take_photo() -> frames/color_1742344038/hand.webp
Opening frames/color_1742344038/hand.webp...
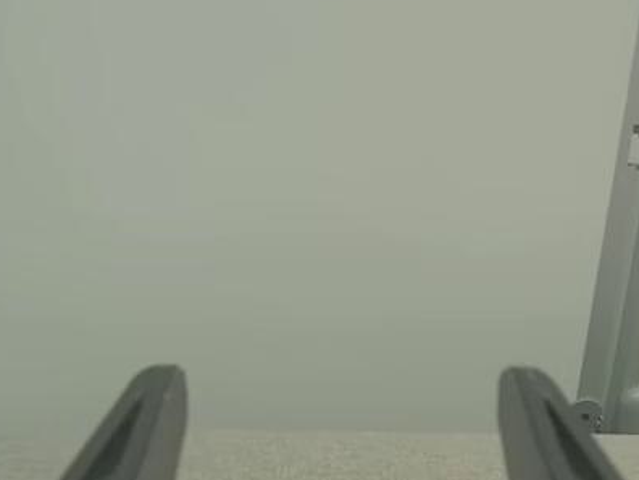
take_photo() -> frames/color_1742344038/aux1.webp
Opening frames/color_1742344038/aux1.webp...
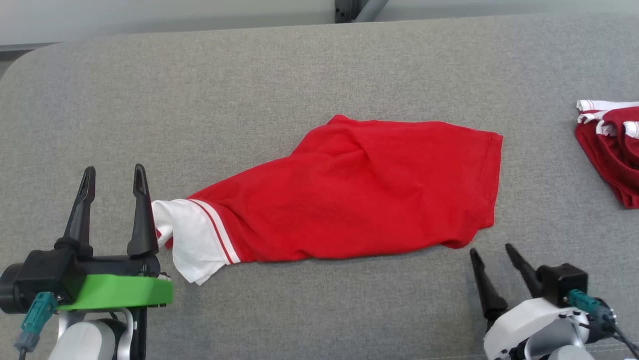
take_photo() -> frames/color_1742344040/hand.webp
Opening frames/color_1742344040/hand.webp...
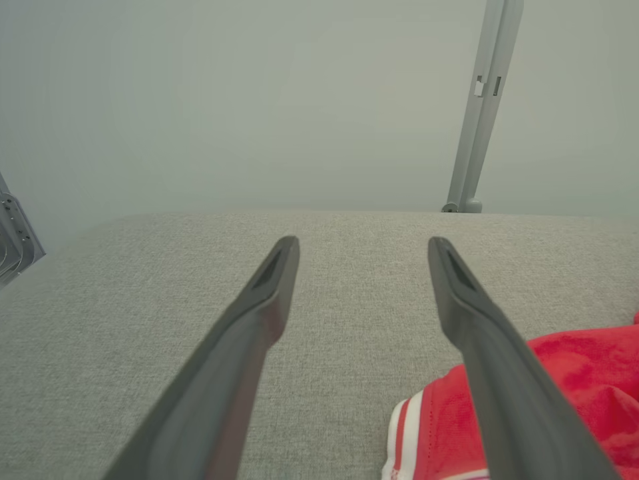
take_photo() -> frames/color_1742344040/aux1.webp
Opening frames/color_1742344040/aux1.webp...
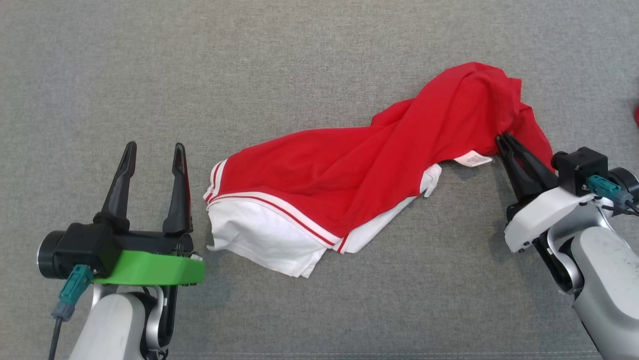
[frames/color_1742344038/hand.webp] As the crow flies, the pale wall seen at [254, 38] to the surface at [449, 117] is 17.5 cm.
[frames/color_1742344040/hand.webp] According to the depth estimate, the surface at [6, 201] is 76.9 cm from the camera.
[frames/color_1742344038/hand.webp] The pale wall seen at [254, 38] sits 66.9 cm from the camera.
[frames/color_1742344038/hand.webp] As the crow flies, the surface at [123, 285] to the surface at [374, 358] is 24.6 cm.
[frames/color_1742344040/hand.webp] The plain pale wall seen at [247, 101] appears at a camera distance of 61.7 cm.
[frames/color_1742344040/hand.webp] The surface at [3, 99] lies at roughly 64.4 cm from the camera.
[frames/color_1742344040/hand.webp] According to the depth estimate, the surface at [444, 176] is 66.8 cm from the camera.
